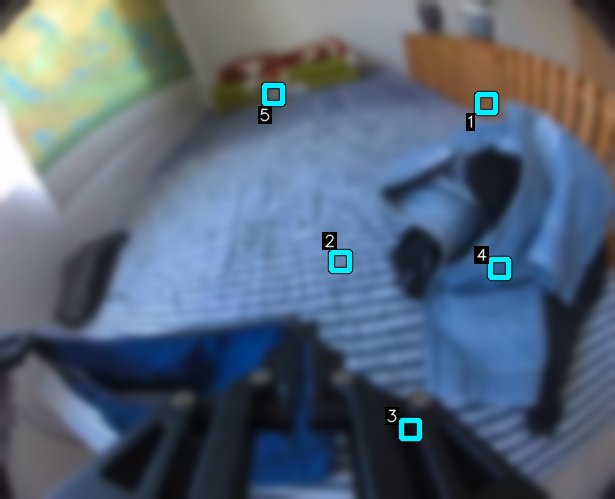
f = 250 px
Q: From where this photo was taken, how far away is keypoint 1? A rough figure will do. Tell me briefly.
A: 54 cm or so.
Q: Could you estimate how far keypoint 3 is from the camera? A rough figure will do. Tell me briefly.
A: About 5 cm.
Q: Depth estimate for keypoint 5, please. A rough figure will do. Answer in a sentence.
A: It's about 123 cm away.
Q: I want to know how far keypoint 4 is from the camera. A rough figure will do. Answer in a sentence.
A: That's 21 cm.
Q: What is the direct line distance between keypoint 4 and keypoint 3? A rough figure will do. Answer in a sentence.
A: That's roughly 24 cm.
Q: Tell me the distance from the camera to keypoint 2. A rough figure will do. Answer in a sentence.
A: It's roughly 35 cm from the lens.
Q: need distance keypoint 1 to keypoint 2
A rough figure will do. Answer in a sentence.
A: I'd say 74 cm.
